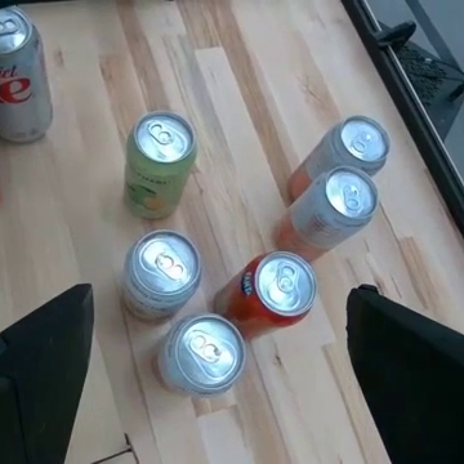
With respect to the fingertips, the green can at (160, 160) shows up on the left side of the frame.
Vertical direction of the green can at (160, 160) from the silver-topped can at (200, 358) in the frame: up
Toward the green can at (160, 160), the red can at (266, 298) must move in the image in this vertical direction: up.
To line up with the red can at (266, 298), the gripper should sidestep right.
